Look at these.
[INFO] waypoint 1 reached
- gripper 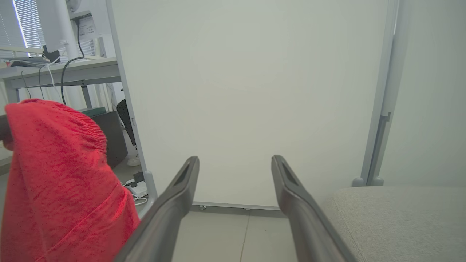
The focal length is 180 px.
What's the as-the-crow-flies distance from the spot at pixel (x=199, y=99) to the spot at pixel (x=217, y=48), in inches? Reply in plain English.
The real-world distance between the spot at pixel (x=199, y=99) and the spot at pixel (x=217, y=48) is approximately 7.9 in.
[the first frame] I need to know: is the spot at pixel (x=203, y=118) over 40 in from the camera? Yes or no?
No.
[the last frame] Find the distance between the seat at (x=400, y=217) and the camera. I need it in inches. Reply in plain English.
The seat at (x=400, y=217) is at a depth of 12.7 in.
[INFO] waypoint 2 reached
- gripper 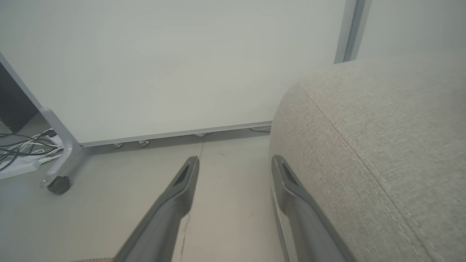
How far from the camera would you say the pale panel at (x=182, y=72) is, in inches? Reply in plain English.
By my estimate, the pale panel at (x=182, y=72) is 20.8 in from the camera.
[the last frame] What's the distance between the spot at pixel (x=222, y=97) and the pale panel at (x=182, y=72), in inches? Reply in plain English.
distance from the spot at pixel (x=222, y=97) to the pale panel at (x=182, y=72) is roughly 5.7 in
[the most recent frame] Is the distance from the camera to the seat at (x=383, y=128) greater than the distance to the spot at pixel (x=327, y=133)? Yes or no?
No.
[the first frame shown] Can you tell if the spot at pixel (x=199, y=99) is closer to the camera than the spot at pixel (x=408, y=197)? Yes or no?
No.
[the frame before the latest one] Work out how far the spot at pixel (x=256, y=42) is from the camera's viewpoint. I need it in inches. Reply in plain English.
The depth at the spot at pixel (x=256, y=42) is 24.2 in.
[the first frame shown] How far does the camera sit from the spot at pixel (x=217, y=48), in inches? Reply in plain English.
The spot at pixel (x=217, y=48) appears at a camera distance of 25.2 in.
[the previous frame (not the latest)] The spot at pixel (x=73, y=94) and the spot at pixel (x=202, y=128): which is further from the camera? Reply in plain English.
Comparing the spot at pixel (x=73, y=94) with the spot at pixel (x=202, y=128), the object at greater depth is the spot at pixel (x=73, y=94).
